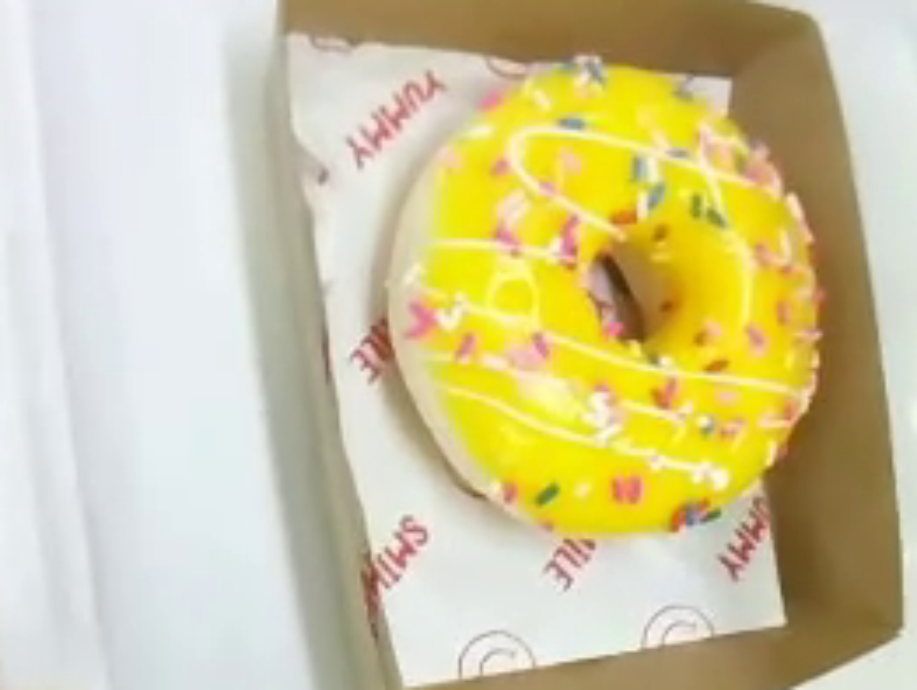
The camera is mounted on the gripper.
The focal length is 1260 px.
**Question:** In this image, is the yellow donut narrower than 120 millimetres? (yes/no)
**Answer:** yes

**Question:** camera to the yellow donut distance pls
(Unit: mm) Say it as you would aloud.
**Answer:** two hundred twenty-seven millimetres

